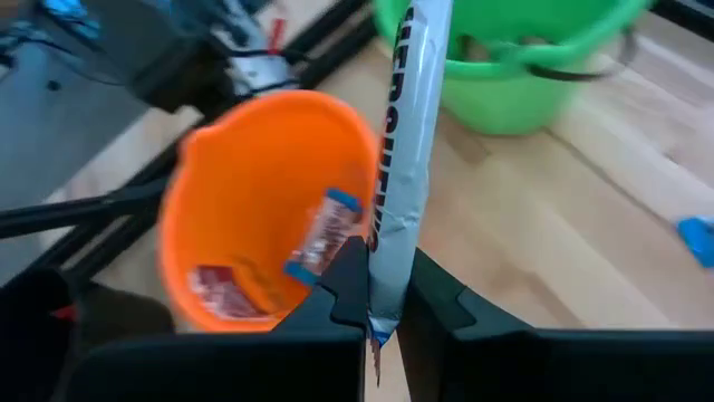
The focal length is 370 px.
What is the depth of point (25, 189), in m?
2.13
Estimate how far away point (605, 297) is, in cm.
25.9
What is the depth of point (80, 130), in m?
2.12
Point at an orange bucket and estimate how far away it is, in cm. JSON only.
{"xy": [288, 149], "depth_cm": 29.3}
